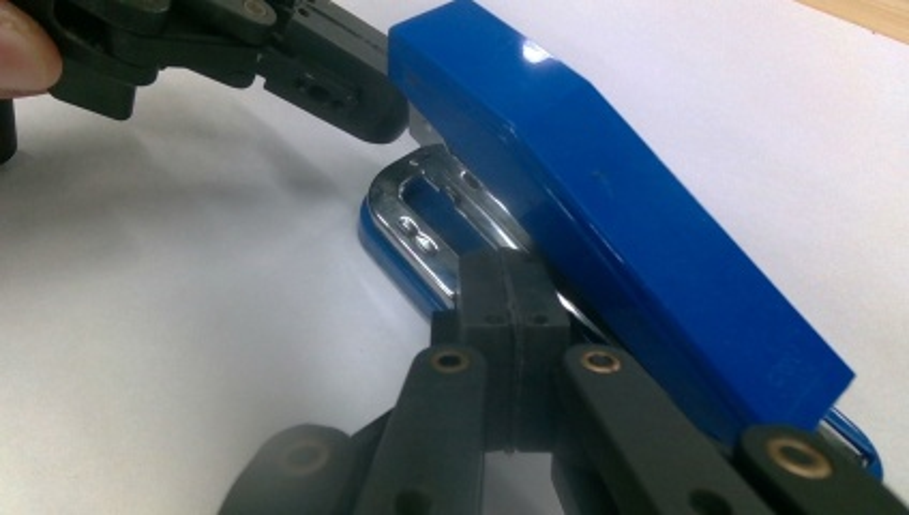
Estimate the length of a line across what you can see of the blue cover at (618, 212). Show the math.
Real span ~ 2.8 cm
Edge pixels: (556, 269), (666, 170)
Apparent span = sqrt((666 - 556)**2 + (269 - 170)**2) = 148 px
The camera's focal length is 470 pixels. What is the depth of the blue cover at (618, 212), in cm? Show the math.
Depth = focal length * real span / apparent span = 470 * 2.8 / 148 = 8.9 cm
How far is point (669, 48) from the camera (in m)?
0.197
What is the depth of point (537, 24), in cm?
20.7
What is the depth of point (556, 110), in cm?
8.9
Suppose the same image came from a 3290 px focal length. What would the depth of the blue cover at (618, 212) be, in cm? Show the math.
Depth = focal length * real span / apparent span = 3290 * 2.8 / 148 = 62.2 cm
